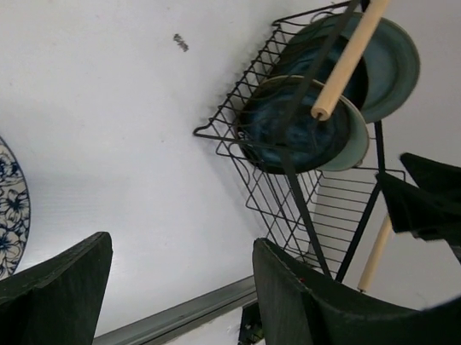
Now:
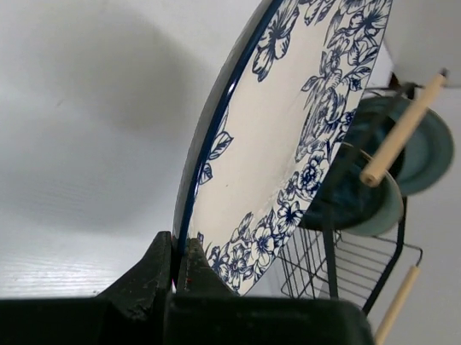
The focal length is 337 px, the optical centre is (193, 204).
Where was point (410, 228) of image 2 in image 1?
[391, 151]
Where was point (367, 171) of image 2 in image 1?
[317, 105]
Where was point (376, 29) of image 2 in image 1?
out of view
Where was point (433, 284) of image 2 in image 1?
hidden
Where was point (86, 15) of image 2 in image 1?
out of view
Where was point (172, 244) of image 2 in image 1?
on the gripper
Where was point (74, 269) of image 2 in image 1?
hidden
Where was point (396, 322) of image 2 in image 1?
[389, 247]
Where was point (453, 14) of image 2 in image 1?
out of view
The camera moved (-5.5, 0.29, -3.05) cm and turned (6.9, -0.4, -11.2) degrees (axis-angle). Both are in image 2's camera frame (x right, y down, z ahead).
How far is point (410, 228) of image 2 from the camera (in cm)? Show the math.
Match in image 1: (391, 151)
Lens distortion: small
Without the rotation = (391, 151) rotated by (-6.9, 0.4, 11.2) degrees = (396, 231)
Disparity in x = 396 - 410 = -14 px
Pixels from centre = 396 - 193 = 203 px
Depth = (focal length * move right - pixels from centre * move ahead) / disparity = (337 * (-5.5) - 203 * (-3.05)) / (-14) = (-1853.5 - (-619.15)) / (-14) = -1234.35 / (-14) = 88.2 cm
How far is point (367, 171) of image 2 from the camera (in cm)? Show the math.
Match in image 1: (317, 105)
Lens distortion: small
Without the rotation = (317, 105) rotated by (-6.9, 0.4, 11.2) degrees = (329, 173)
Disparity in x = 329 - 367 = -38 px
Pixels from centre = 329 - 193 = 136 px
Depth = (focal length * move right - pixels from centre * move ahead) / disparity = (337 * (-5.5) - 136 * (-3.05)) / (-38) = (-1853.5 - (-414.8)) / (-38) = -1438.7 / (-38) = 37.9 cm
